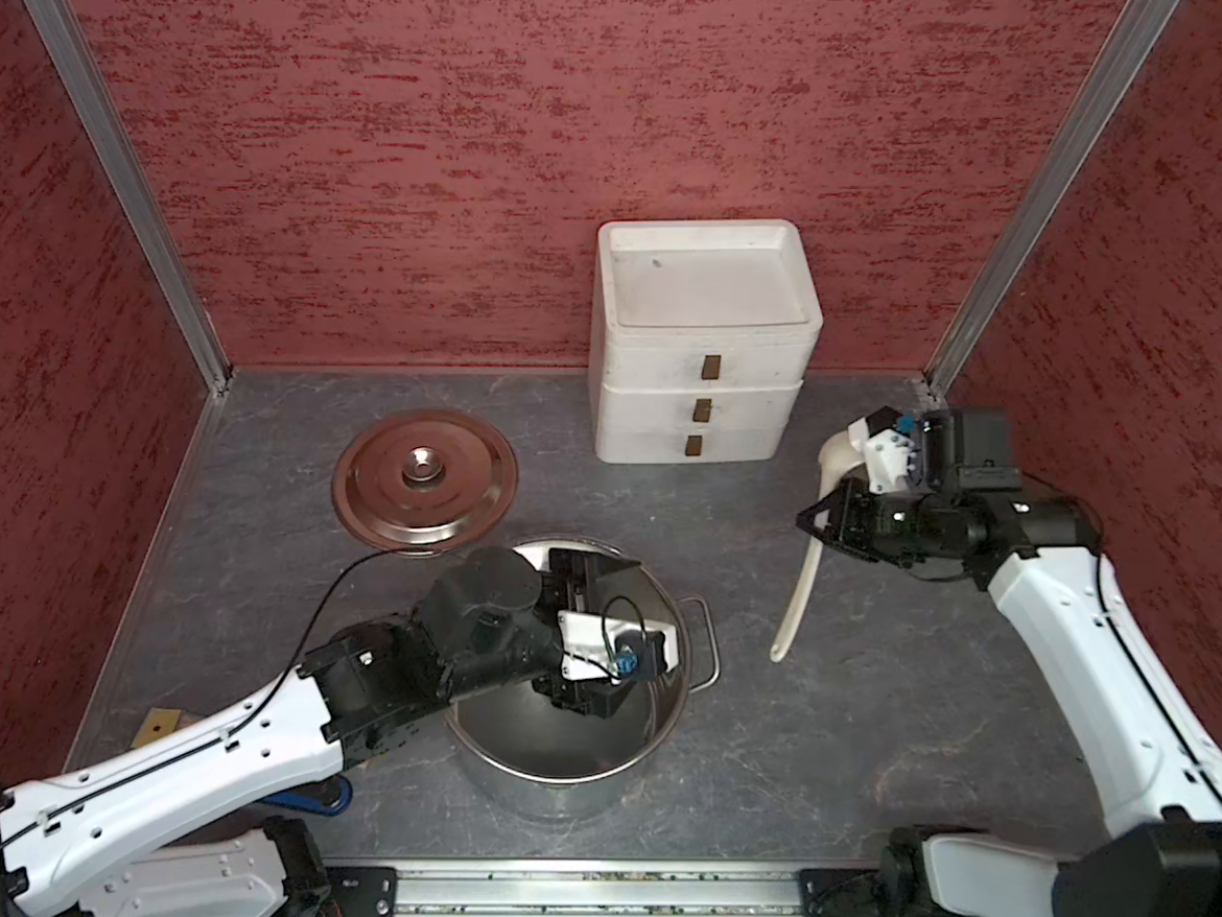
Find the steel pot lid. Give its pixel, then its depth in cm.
(415, 483), 108.0 cm
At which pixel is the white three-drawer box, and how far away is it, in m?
(703, 334), 0.933 m
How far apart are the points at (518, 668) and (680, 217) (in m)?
0.700
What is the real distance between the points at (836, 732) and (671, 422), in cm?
43.4
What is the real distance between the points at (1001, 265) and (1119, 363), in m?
0.245
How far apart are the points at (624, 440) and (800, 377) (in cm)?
25.5
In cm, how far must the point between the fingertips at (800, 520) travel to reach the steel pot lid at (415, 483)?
53.6
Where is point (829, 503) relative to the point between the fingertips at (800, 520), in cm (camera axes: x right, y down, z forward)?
1.5, -2.1, -4.3
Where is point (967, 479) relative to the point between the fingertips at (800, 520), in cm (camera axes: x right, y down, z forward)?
6.7, -5.3, -19.7
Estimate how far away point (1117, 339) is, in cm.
89.8
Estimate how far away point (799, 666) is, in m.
0.922
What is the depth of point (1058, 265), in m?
1.005
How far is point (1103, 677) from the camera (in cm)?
46.1
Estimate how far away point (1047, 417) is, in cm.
103.0
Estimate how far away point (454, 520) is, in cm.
105.5
